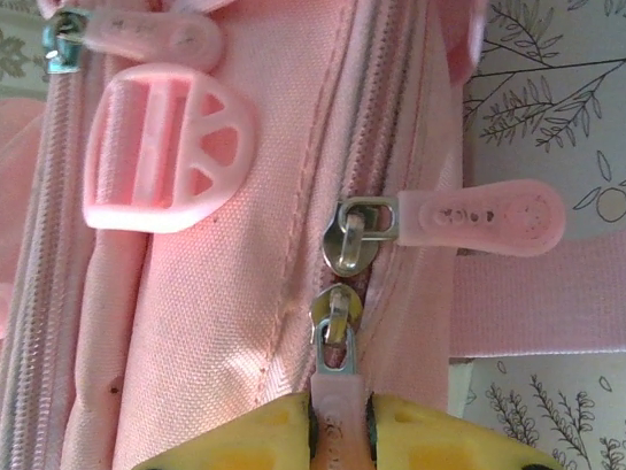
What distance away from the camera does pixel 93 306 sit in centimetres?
10.7

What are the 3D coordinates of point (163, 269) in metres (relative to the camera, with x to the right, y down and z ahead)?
(-0.034, 0.008, 0.104)

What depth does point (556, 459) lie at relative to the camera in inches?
5.04

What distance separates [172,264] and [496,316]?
0.087 meters

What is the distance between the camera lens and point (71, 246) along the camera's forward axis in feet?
0.358

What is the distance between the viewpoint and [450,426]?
0.073m

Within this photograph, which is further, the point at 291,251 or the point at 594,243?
the point at 594,243

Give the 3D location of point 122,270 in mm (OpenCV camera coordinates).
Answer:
(-45, 9, 109)

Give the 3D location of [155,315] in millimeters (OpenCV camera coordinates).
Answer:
(-36, 18, 103)

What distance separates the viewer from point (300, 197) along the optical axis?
9.4 cm

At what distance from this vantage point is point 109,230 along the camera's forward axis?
0.351 ft

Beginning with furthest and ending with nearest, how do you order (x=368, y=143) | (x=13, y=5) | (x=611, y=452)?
(x=13, y=5) → (x=611, y=452) → (x=368, y=143)

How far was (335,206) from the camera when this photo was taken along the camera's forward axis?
88 millimetres

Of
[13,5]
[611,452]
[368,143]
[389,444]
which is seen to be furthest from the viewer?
[13,5]

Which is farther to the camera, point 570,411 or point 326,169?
point 570,411

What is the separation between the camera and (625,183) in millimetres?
115

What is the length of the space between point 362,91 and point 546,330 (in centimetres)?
8.2

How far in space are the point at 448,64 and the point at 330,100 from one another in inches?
1.65

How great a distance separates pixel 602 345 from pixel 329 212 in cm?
8.2

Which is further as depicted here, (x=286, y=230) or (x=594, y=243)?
(x=594, y=243)

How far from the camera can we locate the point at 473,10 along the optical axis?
4.22 inches

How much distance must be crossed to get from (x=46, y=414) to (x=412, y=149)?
103 mm

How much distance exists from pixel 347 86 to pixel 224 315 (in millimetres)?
54
